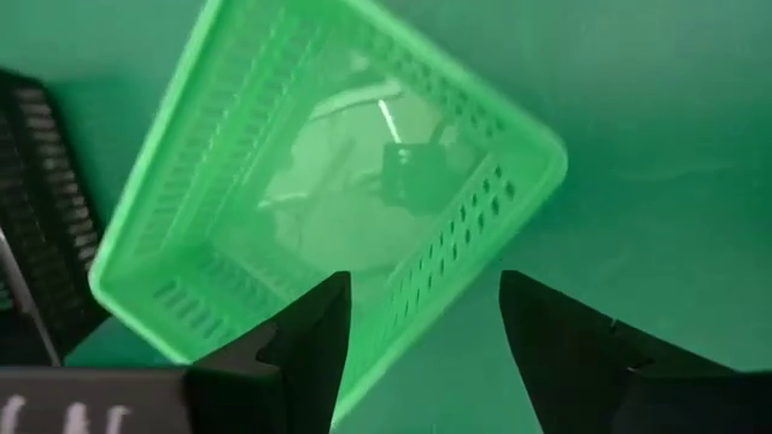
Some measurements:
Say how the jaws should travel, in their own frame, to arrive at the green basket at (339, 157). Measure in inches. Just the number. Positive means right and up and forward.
[-1.3, 0.8, 3.2]
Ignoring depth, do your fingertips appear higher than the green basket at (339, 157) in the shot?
no
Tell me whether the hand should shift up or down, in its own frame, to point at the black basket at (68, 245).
down
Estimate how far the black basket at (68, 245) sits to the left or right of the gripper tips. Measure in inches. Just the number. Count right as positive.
-6.4
